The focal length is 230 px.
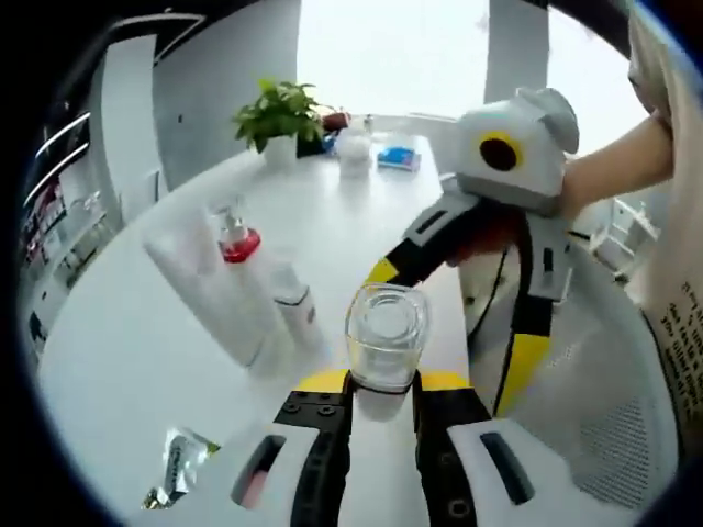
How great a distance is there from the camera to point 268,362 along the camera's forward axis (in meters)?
0.227

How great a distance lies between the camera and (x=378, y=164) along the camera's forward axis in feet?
2.529

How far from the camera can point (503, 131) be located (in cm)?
9.6

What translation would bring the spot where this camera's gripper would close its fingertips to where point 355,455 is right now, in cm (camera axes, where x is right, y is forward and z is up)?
(-1.5, 3.6, -11.7)

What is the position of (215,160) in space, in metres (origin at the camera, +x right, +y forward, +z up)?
(-1.743, 1.903, 1.196)

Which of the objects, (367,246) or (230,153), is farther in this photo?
(230,153)

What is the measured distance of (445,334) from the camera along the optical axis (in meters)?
0.266

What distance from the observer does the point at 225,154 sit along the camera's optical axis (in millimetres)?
1945

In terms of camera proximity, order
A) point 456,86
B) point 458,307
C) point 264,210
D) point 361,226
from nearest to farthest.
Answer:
1. point 458,307
2. point 361,226
3. point 264,210
4. point 456,86

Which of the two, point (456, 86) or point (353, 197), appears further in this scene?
point (456, 86)

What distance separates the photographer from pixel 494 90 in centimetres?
142.3

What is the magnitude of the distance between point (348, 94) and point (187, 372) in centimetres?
235.3

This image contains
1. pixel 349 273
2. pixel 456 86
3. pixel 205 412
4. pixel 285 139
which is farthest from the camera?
pixel 456 86

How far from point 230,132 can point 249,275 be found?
2.622 m

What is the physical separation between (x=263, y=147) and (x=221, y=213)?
0.702 m

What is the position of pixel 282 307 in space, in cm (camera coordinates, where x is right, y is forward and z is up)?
(-8.2, 19.4, -3.4)

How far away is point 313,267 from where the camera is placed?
35.4cm

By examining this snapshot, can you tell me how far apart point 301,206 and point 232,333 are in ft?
1.357

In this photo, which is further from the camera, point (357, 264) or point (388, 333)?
point (357, 264)

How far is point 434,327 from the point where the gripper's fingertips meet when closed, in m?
0.169

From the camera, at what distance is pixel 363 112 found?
1836mm

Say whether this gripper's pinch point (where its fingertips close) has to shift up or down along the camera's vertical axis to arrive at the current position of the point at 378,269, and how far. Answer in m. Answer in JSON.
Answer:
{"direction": "up", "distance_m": 0.051}

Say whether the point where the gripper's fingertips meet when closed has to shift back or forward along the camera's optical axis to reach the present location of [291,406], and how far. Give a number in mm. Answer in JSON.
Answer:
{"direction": "back", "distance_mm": 52}

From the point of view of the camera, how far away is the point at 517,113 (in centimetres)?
8.8

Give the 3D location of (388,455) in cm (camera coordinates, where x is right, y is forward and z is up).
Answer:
(1.2, 16.0, -16.7)

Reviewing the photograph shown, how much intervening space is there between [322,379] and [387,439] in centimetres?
13.5

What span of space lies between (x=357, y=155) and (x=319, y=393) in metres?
0.684
